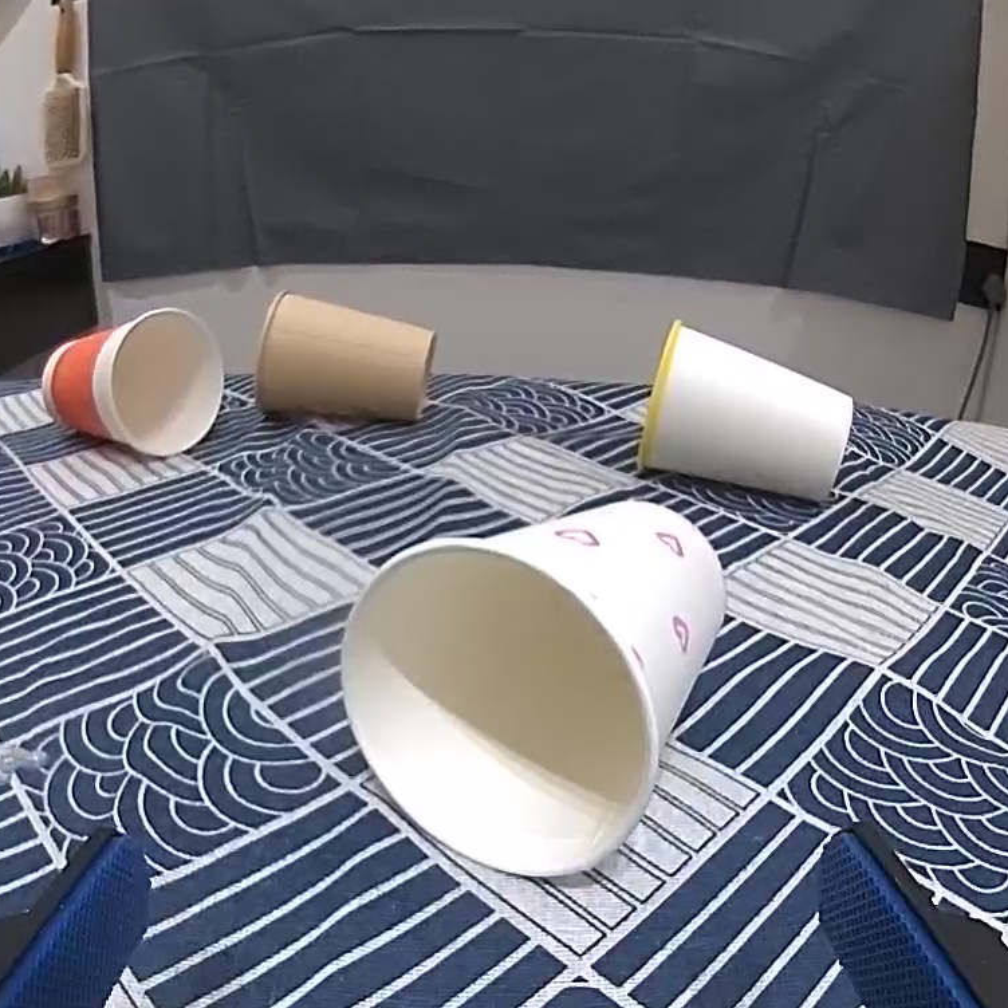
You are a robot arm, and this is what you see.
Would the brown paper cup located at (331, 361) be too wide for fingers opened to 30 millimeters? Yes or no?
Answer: yes
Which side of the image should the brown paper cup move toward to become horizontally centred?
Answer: right
